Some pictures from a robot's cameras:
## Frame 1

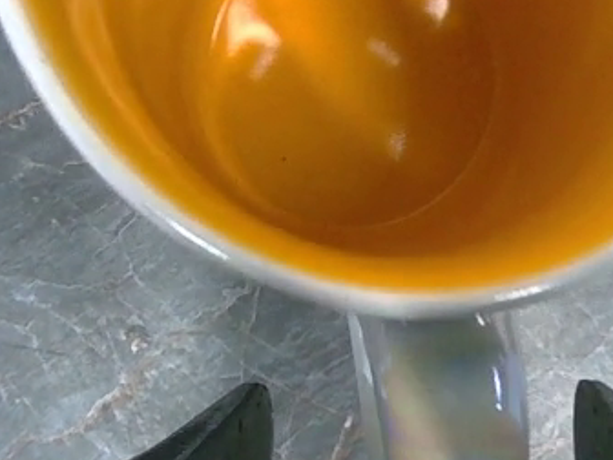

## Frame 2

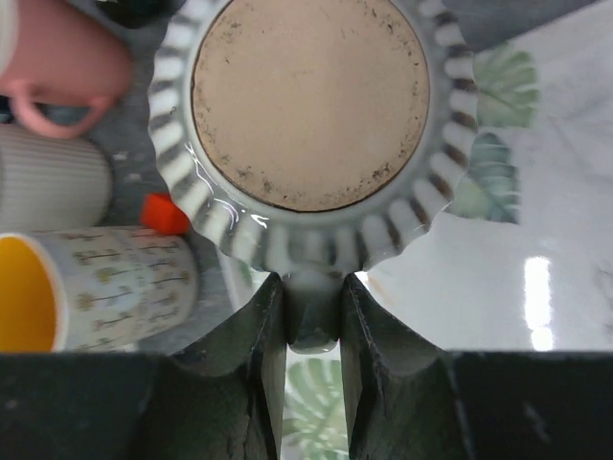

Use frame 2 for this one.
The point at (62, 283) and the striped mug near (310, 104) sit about 0.19m from each other.
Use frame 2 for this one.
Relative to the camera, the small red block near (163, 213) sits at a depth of 0.32m.
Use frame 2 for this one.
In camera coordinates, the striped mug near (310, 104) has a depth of 0.10m.
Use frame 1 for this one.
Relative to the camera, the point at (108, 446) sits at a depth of 0.20m.
